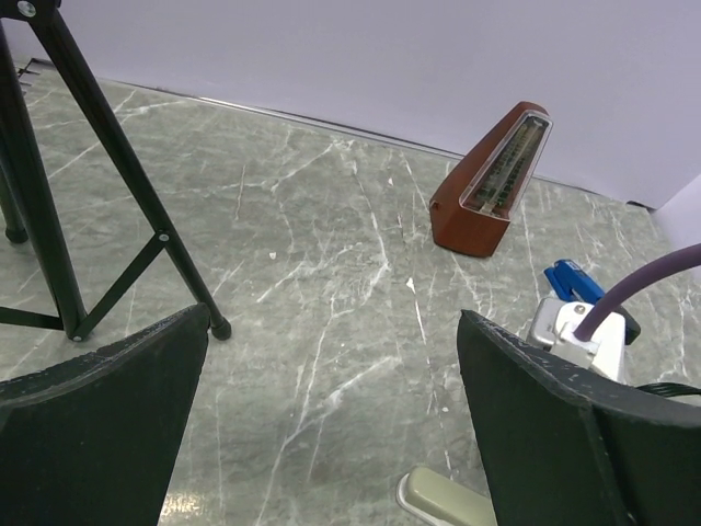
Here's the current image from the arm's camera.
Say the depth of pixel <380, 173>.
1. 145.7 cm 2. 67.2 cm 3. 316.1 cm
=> 2
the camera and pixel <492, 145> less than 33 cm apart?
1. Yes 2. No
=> 2
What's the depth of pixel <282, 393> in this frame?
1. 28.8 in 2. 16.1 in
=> 2
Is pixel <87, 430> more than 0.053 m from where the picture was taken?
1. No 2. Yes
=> 2
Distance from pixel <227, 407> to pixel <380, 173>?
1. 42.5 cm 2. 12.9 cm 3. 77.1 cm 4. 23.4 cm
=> 1
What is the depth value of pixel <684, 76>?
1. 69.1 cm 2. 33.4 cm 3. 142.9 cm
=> 1
